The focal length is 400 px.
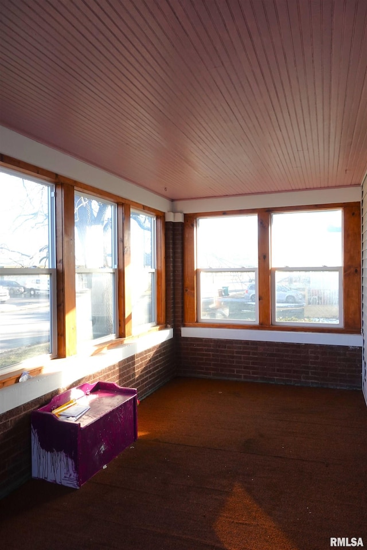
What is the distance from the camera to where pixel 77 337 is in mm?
4137

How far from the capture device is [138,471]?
338 cm

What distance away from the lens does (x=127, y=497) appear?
2.99 metres

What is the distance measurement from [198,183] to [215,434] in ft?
10.2

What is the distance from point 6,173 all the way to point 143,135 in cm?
119

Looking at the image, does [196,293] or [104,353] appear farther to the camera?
[196,293]

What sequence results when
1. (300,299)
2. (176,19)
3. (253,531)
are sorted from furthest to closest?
1. (300,299)
2. (253,531)
3. (176,19)

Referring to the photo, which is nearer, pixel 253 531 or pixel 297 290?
pixel 253 531

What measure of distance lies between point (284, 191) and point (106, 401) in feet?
12.7

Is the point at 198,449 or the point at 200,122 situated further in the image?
the point at 198,449

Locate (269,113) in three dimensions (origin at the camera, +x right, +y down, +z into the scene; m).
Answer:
(0.65, -1.23, 3.02)

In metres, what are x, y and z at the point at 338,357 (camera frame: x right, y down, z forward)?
(2.17, 1.16, 5.57)

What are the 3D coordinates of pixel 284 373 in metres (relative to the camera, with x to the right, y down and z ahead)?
(1.49, 1.45, 5.81)

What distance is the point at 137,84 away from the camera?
2523 millimetres

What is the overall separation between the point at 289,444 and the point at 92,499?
1.91m

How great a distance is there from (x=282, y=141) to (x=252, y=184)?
5.69 feet

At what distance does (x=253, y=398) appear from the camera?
17.0 feet

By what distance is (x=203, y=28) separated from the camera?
1.97 m

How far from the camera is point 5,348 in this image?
3271mm

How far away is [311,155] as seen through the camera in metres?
4.11

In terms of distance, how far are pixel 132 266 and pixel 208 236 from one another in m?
1.54

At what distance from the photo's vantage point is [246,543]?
2.46 meters

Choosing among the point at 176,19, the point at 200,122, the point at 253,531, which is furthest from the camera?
the point at 200,122
